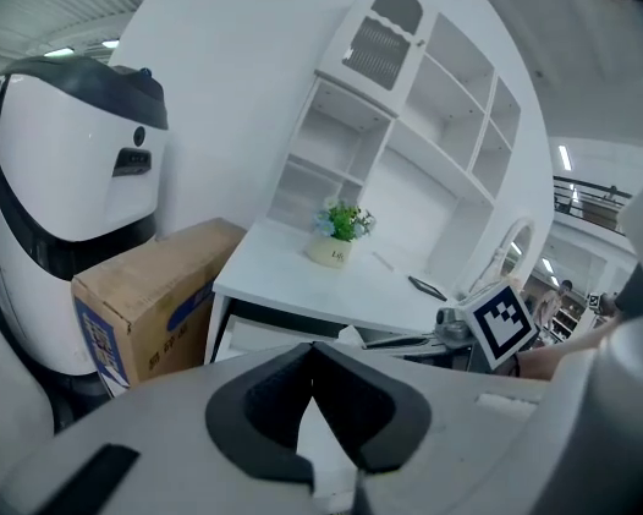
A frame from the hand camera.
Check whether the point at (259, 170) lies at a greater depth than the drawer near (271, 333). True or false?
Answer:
true
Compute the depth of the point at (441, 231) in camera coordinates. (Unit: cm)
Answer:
99.3 cm
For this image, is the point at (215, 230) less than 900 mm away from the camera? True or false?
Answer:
true
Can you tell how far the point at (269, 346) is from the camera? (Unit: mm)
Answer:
372 mm
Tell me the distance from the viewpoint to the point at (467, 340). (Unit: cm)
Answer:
14.3 cm
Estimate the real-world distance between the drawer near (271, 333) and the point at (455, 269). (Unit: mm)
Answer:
963 mm
